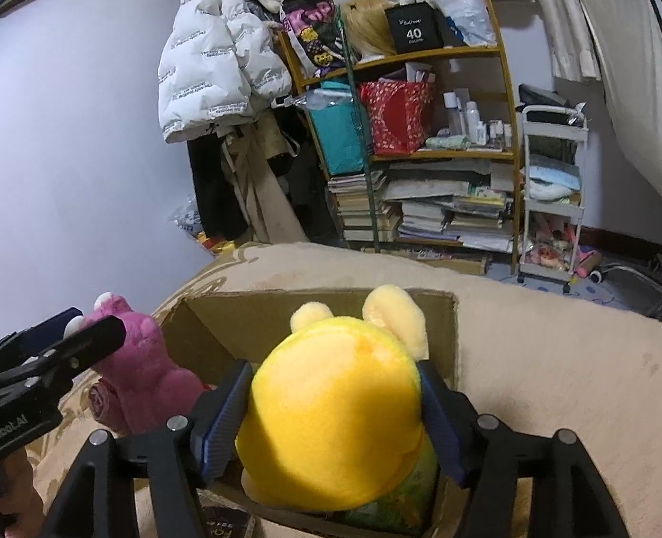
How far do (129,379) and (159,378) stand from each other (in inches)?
0.83

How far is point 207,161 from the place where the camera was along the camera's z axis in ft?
3.206

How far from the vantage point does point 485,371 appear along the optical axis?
232 millimetres

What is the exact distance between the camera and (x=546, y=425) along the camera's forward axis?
0.166m

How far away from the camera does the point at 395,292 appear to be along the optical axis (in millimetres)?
123

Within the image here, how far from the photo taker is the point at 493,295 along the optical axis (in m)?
0.309

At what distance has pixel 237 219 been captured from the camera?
112.5 centimetres

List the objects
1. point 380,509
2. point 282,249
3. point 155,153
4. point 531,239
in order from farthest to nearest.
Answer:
1. point 155,153
2. point 531,239
3. point 282,249
4. point 380,509

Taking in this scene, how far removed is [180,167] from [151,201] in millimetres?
195

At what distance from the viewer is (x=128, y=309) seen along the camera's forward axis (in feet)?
0.552

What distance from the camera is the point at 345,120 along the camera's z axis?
0.842 meters

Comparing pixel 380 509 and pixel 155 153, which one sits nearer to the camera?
pixel 380 509

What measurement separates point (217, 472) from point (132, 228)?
1.267 meters

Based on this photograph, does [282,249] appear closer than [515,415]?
No

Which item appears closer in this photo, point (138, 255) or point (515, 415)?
point (515, 415)

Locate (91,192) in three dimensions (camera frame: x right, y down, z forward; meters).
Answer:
(-0.953, -0.324, 0.846)

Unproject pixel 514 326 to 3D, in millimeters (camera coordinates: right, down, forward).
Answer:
(195, 57, 261)

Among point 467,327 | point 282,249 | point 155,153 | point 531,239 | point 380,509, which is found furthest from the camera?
point 155,153

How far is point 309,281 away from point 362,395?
0.349m

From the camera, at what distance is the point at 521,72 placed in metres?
0.673

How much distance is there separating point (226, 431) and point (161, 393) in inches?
4.41

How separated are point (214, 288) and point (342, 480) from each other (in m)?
0.479

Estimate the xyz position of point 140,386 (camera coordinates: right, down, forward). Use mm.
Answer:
(-120, 71, 143)
